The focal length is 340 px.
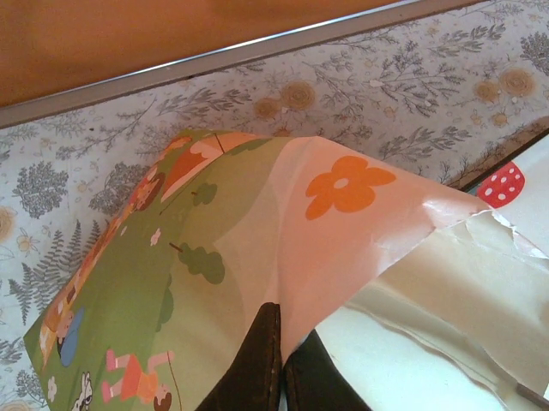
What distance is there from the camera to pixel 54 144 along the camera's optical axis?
37.3 cm

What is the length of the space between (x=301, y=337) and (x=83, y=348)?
0.661 ft

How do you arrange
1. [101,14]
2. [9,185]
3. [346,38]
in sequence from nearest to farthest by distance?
[101,14] → [9,185] → [346,38]

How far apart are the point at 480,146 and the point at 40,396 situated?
1.680ft

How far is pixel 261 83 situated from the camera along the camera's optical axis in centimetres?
39.3

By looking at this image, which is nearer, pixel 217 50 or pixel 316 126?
pixel 316 126

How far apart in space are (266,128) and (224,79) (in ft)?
0.267

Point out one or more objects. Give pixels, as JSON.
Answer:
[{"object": "orange flower", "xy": [343, 187]}]

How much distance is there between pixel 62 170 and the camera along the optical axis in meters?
0.365

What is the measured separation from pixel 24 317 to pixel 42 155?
172 millimetres

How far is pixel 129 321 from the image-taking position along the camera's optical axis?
19.3 centimetres

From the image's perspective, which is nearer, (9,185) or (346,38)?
(9,185)

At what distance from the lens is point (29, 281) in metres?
0.334

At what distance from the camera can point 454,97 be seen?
1.272 feet

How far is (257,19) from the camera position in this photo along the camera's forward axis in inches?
15.77

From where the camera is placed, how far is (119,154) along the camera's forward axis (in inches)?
14.55

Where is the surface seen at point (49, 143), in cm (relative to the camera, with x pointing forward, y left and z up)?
(37.3, 25.4, 6.9)

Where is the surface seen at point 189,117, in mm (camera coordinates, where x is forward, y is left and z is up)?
(381, 98, 99)
